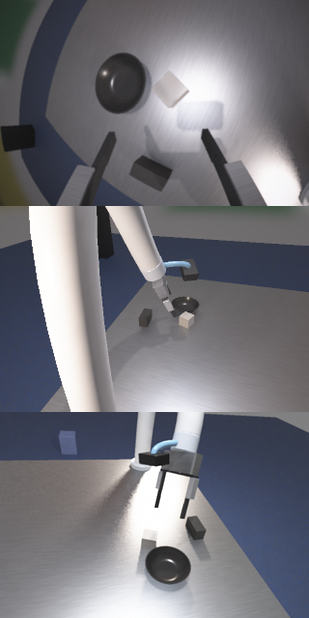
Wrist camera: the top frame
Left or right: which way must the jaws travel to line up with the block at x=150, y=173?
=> Left for the block at x=150, y=173.
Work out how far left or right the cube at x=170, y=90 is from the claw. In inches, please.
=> Roughly 0.7 in right.
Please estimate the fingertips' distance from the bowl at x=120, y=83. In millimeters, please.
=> It's 150 mm.
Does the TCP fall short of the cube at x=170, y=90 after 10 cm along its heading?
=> nope
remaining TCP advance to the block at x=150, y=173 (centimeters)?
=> 2.3 cm forward.
